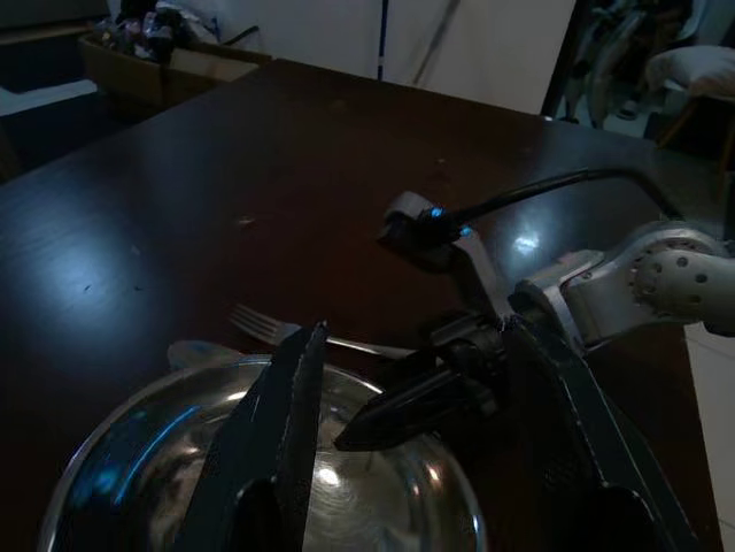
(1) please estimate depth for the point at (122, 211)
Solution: 40.6 centimetres
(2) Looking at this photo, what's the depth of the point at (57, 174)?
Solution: 43.9 centimetres
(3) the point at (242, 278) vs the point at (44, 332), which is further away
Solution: The point at (242, 278)
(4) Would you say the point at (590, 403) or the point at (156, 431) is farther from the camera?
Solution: The point at (156, 431)
